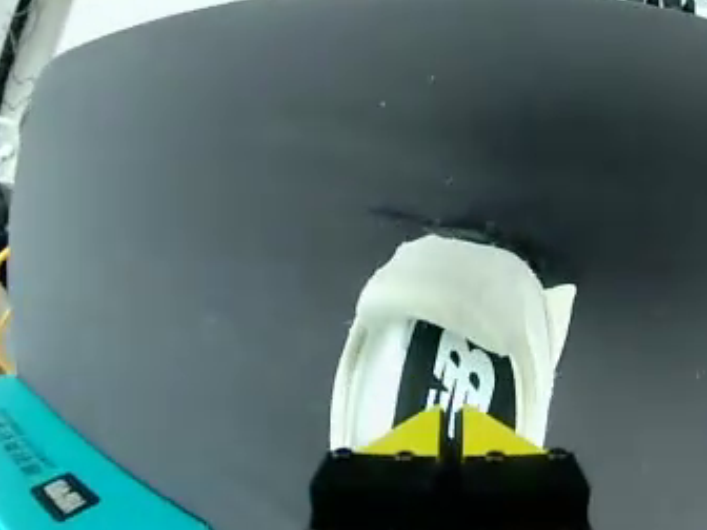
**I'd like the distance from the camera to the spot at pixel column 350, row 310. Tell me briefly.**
Approximately 25.1 cm.

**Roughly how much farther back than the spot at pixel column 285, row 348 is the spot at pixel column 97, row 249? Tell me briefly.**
It's 8.1 cm deeper.

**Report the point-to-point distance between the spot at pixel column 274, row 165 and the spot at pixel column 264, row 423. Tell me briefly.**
About 16.7 cm.

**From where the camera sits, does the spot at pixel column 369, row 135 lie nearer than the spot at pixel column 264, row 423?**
Yes.

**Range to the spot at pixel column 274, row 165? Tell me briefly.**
The camera is 26.8 cm from the spot at pixel column 274, row 165.

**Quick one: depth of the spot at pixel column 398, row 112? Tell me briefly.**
Estimated at 23.5 cm.

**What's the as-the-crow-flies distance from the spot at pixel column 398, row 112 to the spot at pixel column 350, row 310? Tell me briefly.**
Best guess: 11.4 cm.

